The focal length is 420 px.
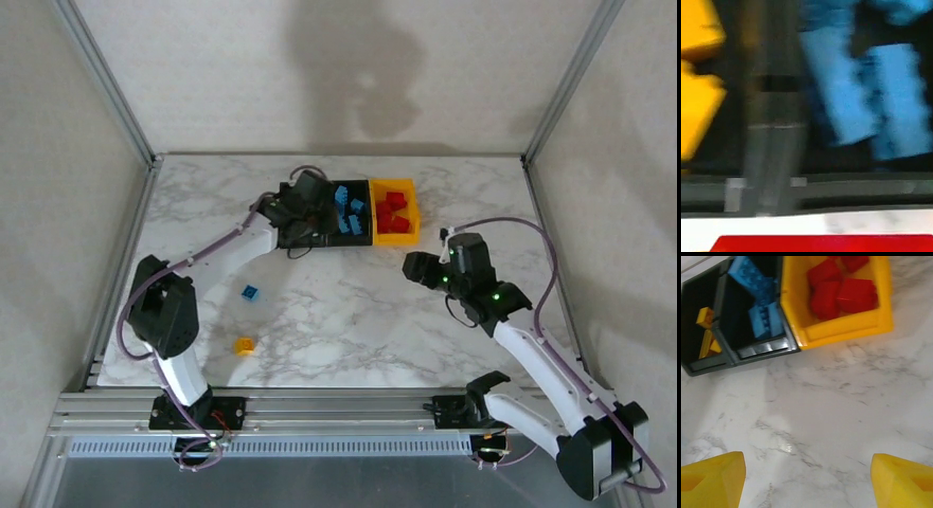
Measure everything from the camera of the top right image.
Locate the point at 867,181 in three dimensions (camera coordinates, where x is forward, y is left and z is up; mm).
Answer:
(210, -30, -28)

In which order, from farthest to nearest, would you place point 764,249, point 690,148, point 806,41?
1. point 806,41
2. point 690,148
3. point 764,249

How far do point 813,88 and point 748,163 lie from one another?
0.06 m

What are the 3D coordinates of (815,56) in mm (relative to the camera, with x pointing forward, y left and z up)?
(224, -5, 36)

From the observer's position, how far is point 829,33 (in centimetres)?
22.9

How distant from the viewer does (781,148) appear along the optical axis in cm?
17.6

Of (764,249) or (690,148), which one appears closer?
(764,249)

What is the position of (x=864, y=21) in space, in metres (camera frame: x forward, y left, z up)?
(0.268, -0.037, 0.065)

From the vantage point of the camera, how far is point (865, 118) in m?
0.23

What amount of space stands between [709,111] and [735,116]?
2.8 centimetres

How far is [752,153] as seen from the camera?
7.02 inches

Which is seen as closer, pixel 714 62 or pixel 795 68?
pixel 795 68

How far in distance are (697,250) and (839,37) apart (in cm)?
13.9

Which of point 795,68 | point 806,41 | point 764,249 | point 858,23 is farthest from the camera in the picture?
point 858,23

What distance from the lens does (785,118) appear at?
17.0 centimetres

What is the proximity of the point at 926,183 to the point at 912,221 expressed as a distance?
0.05 meters

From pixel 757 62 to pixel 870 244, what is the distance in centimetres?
10.5

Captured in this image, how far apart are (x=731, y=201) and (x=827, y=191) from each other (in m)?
0.05

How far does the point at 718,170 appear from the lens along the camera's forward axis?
23.2 cm

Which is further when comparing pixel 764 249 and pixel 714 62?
pixel 714 62

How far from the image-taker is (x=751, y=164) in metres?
0.18

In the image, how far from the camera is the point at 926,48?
0.26m

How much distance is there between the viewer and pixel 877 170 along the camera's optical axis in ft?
0.83
